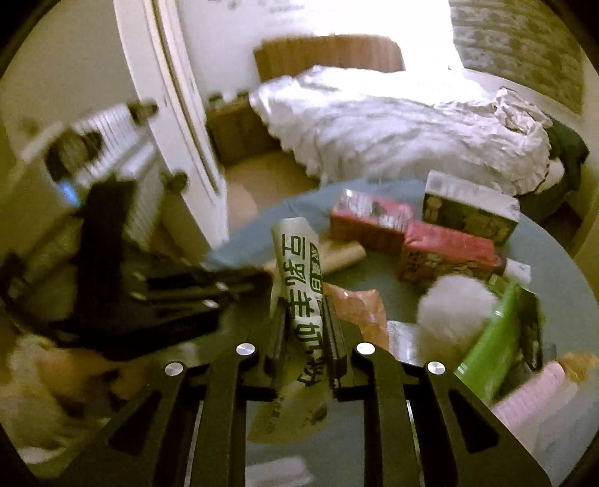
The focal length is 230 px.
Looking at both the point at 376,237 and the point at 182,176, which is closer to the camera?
the point at 376,237

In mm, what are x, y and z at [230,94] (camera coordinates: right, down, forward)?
(-659, -1444, 1708)

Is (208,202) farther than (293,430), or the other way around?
(208,202)

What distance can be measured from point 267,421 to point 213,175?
61.36 inches

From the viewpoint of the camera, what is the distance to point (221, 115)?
1524 millimetres

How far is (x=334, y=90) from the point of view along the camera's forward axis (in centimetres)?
139.1

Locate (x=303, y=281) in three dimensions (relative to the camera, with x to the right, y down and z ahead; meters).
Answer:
(0.001, 0.016, 0.120)

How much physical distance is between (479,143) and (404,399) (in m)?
0.752

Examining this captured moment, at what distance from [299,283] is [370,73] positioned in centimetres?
233.6

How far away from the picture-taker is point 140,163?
390 millimetres

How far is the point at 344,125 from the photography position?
32.14 inches

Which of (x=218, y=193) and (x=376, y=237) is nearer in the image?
(x=376, y=237)

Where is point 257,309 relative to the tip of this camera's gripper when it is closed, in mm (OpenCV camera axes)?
(-42, 18, 76)

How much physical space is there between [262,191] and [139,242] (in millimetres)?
1174

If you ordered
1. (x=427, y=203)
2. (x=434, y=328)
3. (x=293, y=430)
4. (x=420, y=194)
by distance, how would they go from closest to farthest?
(x=293, y=430)
(x=434, y=328)
(x=427, y=203)
(x=420, y=194)

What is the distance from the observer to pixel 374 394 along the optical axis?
0.192ft

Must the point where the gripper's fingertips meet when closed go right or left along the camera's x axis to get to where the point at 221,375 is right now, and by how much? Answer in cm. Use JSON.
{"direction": "left", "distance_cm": 2.7}

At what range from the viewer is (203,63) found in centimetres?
142.7

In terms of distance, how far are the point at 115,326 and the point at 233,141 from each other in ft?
6.310

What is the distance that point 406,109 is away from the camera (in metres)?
1.002

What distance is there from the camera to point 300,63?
1608 millimetres

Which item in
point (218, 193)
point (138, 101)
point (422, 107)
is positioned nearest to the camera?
point (138, 101)

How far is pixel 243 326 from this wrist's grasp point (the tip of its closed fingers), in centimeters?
9.1

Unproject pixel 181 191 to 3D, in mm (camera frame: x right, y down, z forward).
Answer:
(-331, -163, 564)

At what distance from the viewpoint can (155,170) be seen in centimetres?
46.9

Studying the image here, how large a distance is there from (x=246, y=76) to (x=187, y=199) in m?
1.704

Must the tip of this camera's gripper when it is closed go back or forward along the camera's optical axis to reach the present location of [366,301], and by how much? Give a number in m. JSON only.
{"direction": "forward", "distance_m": 0.031}
